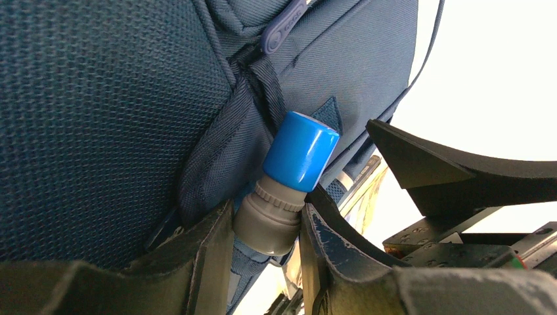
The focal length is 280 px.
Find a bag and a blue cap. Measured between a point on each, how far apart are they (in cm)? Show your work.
Bag: at (150, 98), depth ≈ 8.8 cm
Blue cap: at (302, 147), depth ≈ 12.5 cm
Gap in the image plane ≈ 5.2 cm
Depth gap = 12.5 - 8.8 = 3.7 cm
Straight-line distance = √(gap in the image plane² + depth gap²) = √(5.2² + 3.7²) = 6.4 cm
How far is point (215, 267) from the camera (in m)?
0.10
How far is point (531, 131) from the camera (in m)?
0.44
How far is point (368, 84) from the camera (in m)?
0.21
